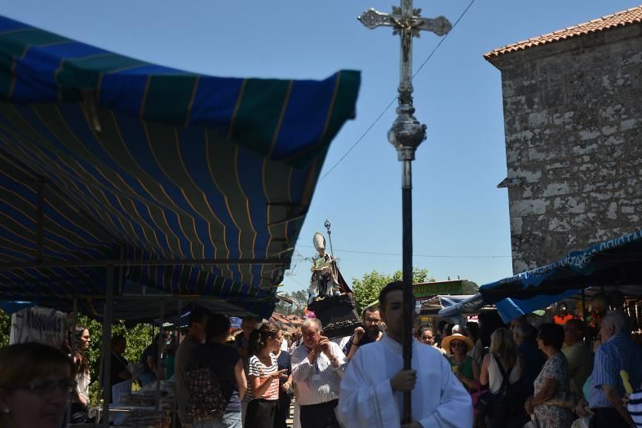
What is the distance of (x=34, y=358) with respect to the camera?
7.45ft

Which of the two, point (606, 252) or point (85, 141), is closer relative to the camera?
point (85, 141)

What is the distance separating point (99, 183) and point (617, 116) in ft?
55.0

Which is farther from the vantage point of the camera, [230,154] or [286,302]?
[286,302]

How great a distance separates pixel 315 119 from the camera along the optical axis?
5.86 feet

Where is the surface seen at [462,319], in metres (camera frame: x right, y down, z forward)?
(4.99, 3.70, 25.15)

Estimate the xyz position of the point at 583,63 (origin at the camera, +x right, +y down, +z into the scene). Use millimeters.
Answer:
(6579, -3757, 18005)

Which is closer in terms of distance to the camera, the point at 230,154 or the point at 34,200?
the point at 230,154

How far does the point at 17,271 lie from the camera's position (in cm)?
636

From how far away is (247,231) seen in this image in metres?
3.79

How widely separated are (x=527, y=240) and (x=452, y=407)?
15.1m

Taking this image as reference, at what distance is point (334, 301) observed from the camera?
12413mm

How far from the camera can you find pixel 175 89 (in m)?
1.77

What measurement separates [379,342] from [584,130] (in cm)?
1529

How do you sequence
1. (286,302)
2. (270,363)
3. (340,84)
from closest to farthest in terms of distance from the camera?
(340,84) → (270,363) → (286,302)

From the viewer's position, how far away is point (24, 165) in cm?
324

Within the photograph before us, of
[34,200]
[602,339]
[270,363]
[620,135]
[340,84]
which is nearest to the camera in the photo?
[340,84]

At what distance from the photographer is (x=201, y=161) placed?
241cm

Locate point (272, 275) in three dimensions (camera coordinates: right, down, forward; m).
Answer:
(-0.43, 0.55, 6.49)

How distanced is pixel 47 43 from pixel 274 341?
5.74 m

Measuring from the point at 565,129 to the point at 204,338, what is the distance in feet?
44.7

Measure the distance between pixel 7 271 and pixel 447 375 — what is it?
4.16 metres

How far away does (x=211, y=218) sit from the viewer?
3576 mm
